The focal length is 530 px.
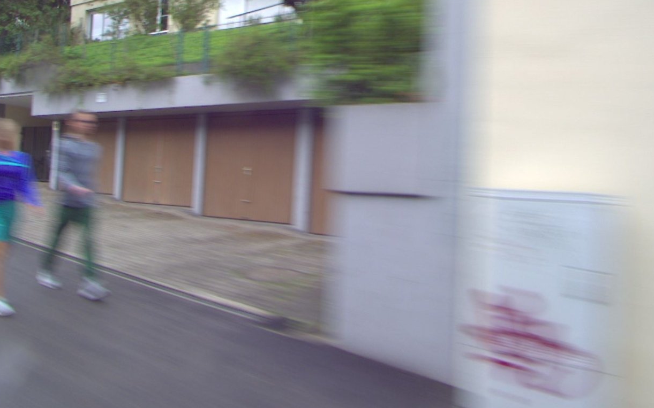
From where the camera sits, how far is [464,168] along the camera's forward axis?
3.92m

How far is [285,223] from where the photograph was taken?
11.5 metres

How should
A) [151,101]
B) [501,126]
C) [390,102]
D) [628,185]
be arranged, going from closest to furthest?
[628,185], [501,126], [390,102], [151,101]

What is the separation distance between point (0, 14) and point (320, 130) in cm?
1655

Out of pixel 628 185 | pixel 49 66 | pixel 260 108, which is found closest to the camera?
pixel 628 185

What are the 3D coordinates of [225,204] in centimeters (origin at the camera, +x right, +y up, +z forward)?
(-240, -1, 1236)

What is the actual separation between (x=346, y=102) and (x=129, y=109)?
390 inches

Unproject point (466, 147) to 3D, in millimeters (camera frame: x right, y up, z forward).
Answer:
(1020, 403, 3925)

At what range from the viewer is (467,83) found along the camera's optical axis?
3.91 metres

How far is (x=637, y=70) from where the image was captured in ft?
11.4

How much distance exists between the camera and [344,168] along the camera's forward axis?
4.30 m

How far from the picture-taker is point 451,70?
396 cm

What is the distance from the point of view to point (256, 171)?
11.9 metres

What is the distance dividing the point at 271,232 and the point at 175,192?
12.2 ft

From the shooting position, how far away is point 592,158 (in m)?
3.59

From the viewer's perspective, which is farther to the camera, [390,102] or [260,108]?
[260,108]

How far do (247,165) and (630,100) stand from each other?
9.37m

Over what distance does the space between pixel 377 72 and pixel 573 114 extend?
158 cm

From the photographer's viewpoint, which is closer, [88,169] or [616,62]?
[616,62]

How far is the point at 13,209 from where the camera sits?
4.76 m

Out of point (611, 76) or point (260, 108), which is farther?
point (260, 108)

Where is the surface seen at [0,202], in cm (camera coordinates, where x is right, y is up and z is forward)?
(-294, 1, 463)

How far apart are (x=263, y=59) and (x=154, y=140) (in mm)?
4694
